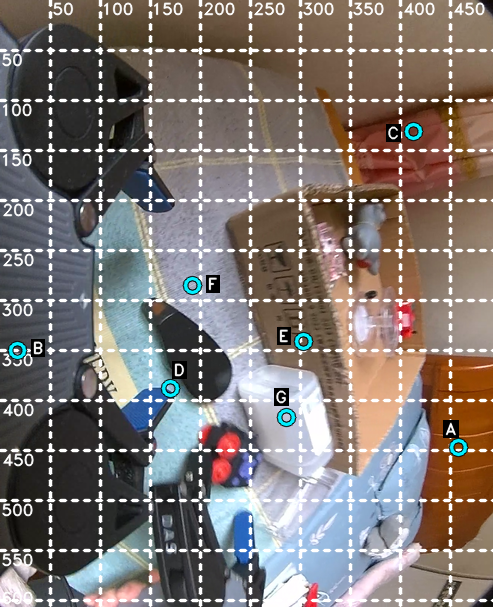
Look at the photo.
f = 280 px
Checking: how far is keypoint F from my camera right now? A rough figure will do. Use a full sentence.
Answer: The camera is separated from keypoint F by 20 cm.
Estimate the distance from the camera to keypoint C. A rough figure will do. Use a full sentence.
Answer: From where the picture was taken, keypoint C is about 57 cm away.
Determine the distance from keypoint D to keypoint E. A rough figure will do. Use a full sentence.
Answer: The actual distance between keypoint D and keypoint E is close to 10 cm.
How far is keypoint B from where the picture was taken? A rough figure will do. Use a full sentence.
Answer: The photo places keypoint B at a depth of 4 cm.
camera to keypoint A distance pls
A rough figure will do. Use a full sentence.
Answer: The camera sees keypoint A at a depth of 86 cm.
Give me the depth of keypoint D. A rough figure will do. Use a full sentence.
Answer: Keypoint D has a depth from the camera of 19 cm.
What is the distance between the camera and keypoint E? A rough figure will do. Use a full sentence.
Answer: The distance between the lens and keypoint E is 20 cm.
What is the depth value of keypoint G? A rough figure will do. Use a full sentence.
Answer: In camera coordinates, keypoint G has a depth of 18 cm.
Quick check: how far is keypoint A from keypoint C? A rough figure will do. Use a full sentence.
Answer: Taking depth into account, keypoint A and keypoint C are 129 cm apart.
